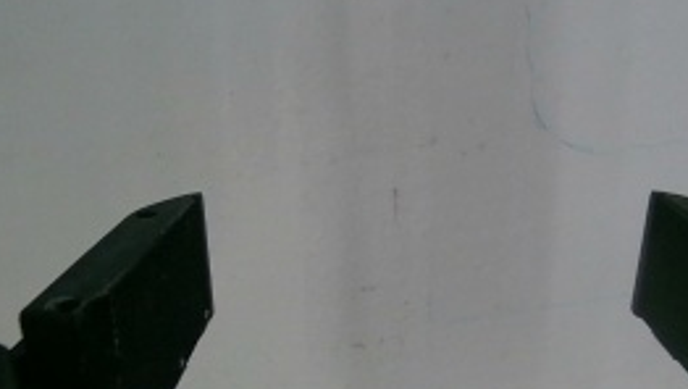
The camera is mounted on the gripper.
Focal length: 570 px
Prompt: What's the distance to the surface at (450, 316) from the camera position?
Response: 10.2 inches

Prompt: Looking at this photo, what's the depth of the surface at (579, 130)?
Response: 9.8 inches

Prompt: Please compute the straight-line distance between the surface at (576, 72) and the surface at (324, 74).
Response: 4.3 inches

Prompt: Estimate, in the real 3D scene, the distance from the surface at (345, 337) to the surface at (316, 140).
Response: 3.5 inches

Prompt: How far into the scene is the surface at (324, 74), counting from the camera?
Response: 9.1 inches

Prompt: What distance is there between the surface at (579, 130) and the surface at (450, 316)?
Response: 4.0 inches

Prompt: Is the gap between the camera and the surface at (227, 1) smaller than 3.8 inches? Reply YES or NO.
Response: NO

